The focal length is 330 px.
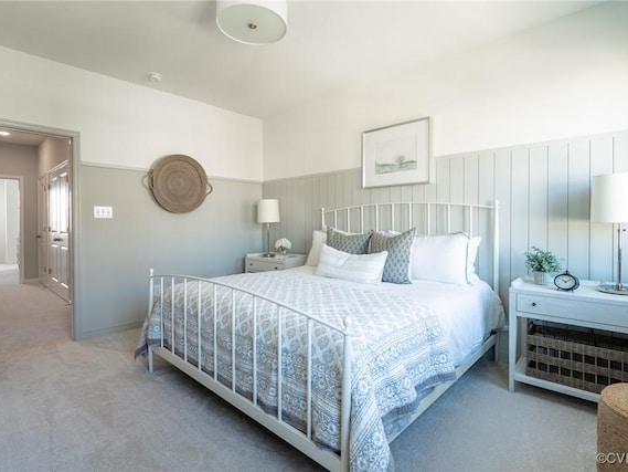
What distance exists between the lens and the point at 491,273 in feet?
8.95

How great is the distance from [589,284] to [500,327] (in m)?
0.68

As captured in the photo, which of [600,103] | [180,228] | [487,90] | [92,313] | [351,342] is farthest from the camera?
[180,228]

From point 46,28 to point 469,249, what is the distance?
366 cm

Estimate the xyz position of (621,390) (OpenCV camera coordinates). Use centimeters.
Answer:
(111, 56, 119)

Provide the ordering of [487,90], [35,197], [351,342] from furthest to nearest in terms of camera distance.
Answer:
[35,197]
[487,90]
[351,342]

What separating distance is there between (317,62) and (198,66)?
1.14 meters

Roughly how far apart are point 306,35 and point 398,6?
2.40 feet

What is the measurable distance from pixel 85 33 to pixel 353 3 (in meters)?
2.09

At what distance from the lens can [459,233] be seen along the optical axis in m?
2.60

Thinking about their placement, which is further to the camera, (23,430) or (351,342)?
(23,430)

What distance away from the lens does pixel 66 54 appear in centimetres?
288

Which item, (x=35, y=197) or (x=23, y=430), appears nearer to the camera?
(x=23, y=430)

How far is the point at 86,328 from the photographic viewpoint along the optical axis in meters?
3.20

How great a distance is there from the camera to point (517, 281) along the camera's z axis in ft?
7.64

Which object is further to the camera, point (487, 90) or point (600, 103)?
point (487, 90)

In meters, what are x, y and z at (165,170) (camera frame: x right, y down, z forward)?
(-1.66, -0.73, 3.65)

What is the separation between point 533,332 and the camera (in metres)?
2.31

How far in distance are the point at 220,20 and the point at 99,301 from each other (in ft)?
9.30

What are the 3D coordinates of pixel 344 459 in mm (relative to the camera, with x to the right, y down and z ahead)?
(114, 824, 1212)

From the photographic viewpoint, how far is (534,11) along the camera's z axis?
2.31 meters

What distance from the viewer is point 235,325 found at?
1.75m

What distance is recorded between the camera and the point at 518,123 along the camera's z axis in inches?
101
